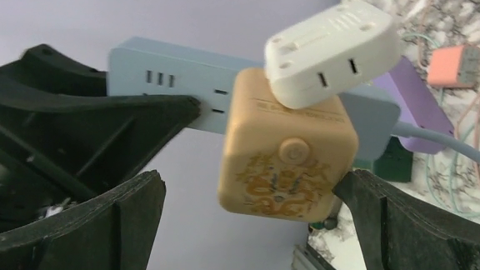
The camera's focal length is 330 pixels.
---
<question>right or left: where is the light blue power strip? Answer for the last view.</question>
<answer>left</answer>
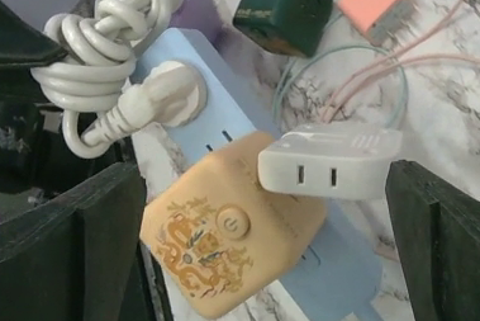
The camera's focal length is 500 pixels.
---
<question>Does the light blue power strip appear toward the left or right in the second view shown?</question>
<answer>right</answer>
